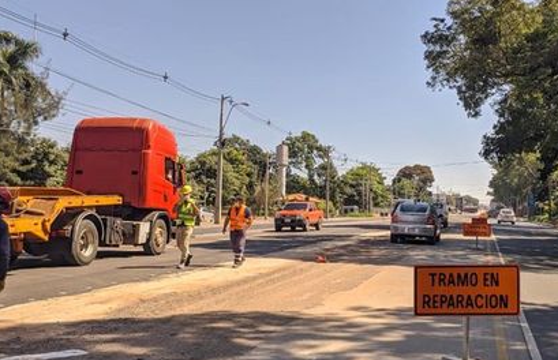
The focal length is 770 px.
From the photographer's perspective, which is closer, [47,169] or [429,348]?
[429,348]

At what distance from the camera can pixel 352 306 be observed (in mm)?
12386

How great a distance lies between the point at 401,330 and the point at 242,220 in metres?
8.86

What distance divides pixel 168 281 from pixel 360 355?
749cm

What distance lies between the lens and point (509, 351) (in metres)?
8.81

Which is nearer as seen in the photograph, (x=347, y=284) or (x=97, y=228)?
(x=347, y=284)

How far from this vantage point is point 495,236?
1611 inches

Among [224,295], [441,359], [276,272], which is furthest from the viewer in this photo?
[276,272]

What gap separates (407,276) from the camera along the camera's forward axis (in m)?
17.1

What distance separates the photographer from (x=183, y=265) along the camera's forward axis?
18.3 metres

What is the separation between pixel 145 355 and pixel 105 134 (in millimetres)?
13155

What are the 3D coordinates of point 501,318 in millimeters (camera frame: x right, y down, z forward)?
(3312, 2064, 11250)

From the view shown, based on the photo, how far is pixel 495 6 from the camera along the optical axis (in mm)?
37736

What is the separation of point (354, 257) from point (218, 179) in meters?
33.7

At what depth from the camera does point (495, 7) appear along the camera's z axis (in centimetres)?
3792

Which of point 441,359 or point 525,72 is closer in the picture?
point 441,359

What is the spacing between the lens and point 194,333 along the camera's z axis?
9.71 metres

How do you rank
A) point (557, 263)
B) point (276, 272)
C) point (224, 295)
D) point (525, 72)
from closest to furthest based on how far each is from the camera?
point (224, 295), point (276, 272), point (557, 263), point (525, 72)

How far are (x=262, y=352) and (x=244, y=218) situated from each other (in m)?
10.1

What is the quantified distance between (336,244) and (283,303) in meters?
16.2

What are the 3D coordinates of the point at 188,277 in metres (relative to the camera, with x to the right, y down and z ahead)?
(-1.86, 2.03, 16.02)

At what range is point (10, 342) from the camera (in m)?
8.88

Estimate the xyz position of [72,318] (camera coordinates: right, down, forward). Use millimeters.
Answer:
(-2841, 1915, 10738)
